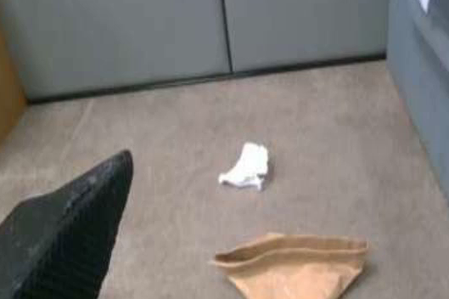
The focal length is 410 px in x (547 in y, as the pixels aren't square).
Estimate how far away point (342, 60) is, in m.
1.143
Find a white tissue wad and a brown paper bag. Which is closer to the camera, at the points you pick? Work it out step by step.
White tissue wad: at (249, 171), depth ≈ 80.8 cm
Brown paper bag: at (283, 273), depth ≈ 60.8 cm
Depths: 60.8 < 80.8
Closer to the camera: brown paper bag
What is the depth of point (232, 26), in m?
1.077
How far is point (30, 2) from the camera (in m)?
1.006
